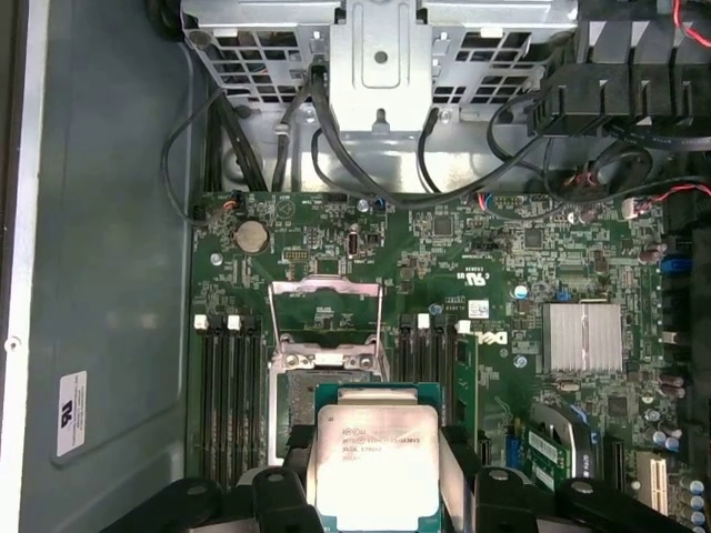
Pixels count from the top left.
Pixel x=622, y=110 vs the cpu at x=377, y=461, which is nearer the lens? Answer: The cpu at x=377, y=461 sits closer.
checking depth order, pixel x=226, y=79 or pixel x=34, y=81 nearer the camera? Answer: Pixel x=34, y=81, it seems.
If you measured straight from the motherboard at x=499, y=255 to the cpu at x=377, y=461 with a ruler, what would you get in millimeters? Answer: roughly 171 millimeters
